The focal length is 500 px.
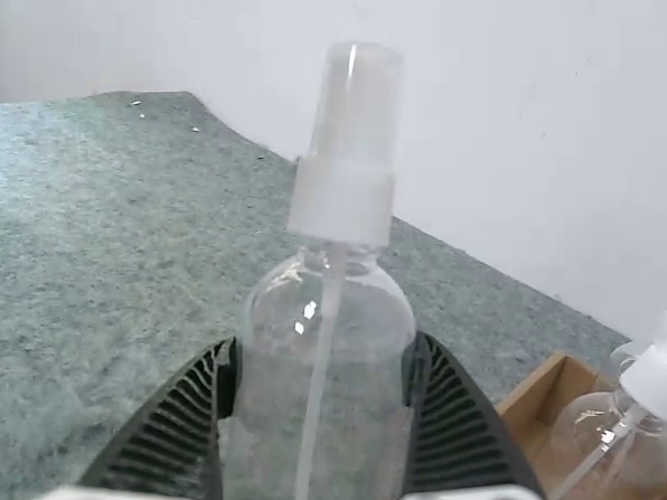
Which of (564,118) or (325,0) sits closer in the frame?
(564,118)

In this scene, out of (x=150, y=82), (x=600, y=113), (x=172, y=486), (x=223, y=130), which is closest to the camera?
(x=172, y=486)

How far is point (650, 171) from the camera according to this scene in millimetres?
382

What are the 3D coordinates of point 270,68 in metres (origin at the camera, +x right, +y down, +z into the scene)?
(-0.074, -0.214, 0.596)

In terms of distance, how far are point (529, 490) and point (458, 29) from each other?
441 millimetres

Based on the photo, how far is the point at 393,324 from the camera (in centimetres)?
11.7

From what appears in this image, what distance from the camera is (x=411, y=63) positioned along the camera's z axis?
0.480 metres

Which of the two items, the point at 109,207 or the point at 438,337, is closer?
the point at 438,337

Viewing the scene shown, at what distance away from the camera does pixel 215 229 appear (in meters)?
0.431

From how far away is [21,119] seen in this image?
55.0 centimetres

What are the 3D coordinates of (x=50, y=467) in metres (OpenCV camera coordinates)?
(-0.123, 0.095, 0.223)

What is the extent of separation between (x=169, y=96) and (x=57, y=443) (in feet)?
1.859

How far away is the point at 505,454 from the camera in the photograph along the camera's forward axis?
0.278ft

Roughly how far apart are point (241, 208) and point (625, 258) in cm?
33.5

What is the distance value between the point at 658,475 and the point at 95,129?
585 mm

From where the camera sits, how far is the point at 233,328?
326 mm

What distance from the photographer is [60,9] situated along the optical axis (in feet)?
2.812
